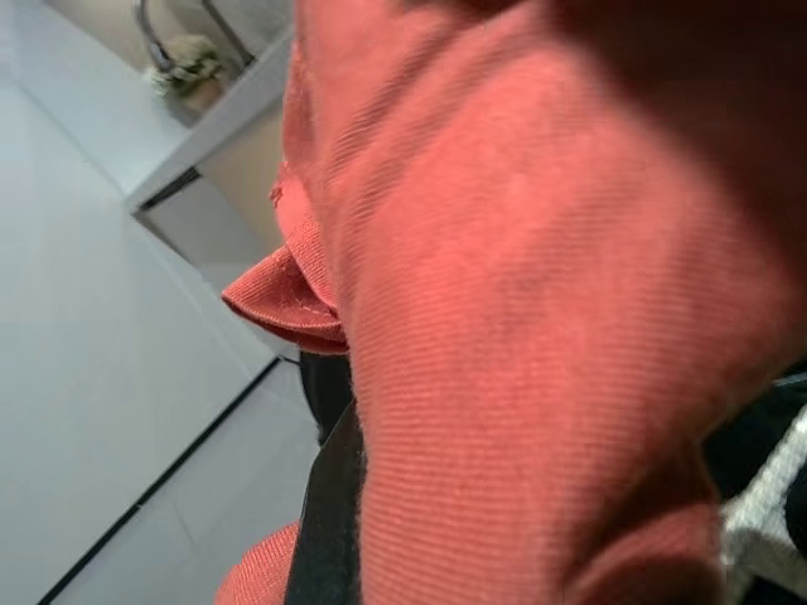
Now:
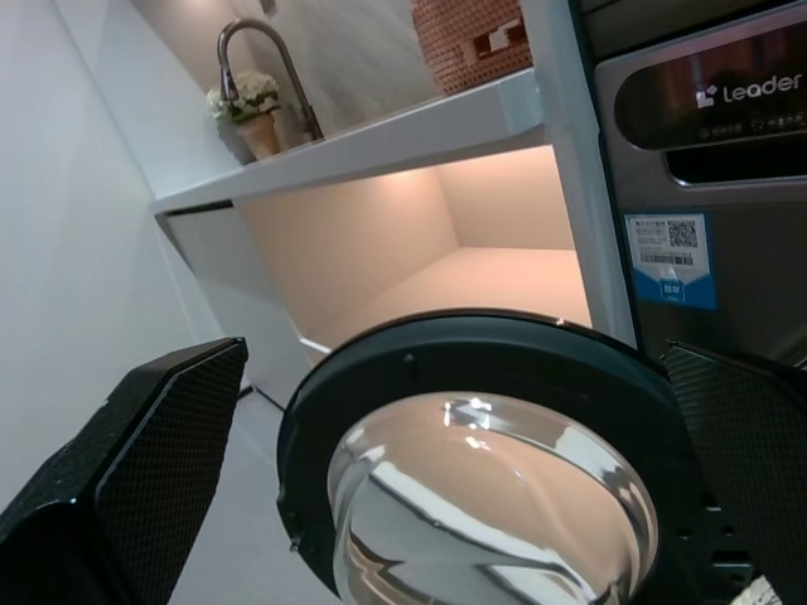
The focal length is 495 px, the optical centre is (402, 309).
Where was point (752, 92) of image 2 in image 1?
out of view
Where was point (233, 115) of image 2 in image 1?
[178, 88]
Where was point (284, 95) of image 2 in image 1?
[222, 51]
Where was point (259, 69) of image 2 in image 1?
[188, 30]
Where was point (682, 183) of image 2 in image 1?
out of view
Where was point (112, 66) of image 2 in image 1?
[36, 67]
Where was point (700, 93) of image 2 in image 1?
out of view
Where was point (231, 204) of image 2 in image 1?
[197, 173]
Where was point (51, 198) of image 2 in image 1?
[22, 222]
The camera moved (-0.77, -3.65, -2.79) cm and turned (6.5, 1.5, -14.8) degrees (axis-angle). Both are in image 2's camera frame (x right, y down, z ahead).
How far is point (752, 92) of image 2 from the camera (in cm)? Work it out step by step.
Match in image 1: out of view, so can't triangulate
Depth by eye ≈ 26.0 cm
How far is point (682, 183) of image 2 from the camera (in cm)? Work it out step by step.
Match in image 1: out of view, so can't triangulate
Depth by eye ≈ 31.1 cm
